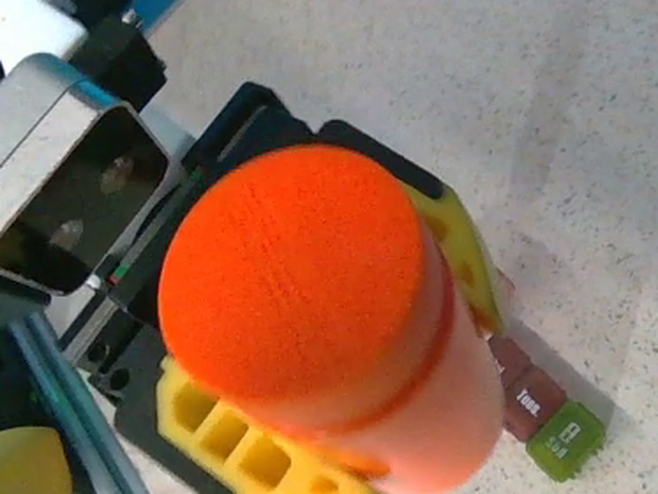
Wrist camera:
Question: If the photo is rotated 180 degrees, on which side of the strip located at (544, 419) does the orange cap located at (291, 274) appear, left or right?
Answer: right

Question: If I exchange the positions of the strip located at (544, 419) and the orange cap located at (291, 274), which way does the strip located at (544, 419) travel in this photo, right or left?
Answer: left

